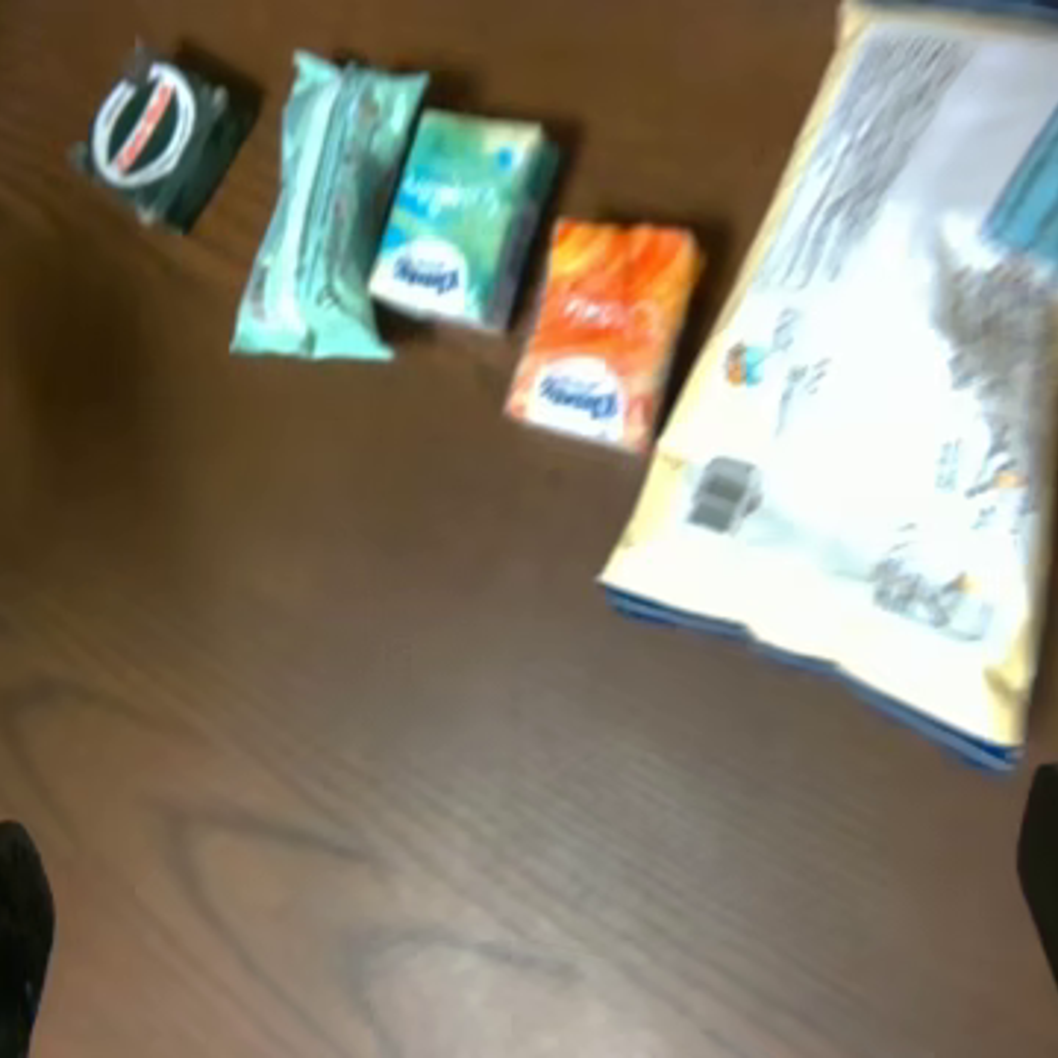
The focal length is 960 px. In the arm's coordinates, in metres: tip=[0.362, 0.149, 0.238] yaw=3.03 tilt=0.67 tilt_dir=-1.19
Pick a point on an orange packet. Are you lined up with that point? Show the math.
Orange packet: pixel (618, 277)
Where the gripper would land if lowered vertically: (762, 733)
Offset right in the picture ≈ -0.037 m
Offset up in the picture ≈ 0.152 m
Picture right, in the arm's axes = (cos(yaw), sin(yaw)) = (cos(3.03), sin(3.03)) = (-0.994, 0.111)
Picture up, in the arm's axes = (-sin(yaw), cos(yaw)) = (-0.111, -0.994)
Move = offset right × picture right + offset up × picture up = -0.037 × (-0.994, 0.111) + 0.152 × (-0.111, -0.994) = (0.020, -0.155) m
New position = tip + move = (0.362, 0.149) + (0.020, -0.155) = (0.382, -0.006) m
Length of the move = √(0.020² + (-0.155)²) = 0.156 m
Lined up (within 0.02 m)? 0.156 ≥ 0.02, so no
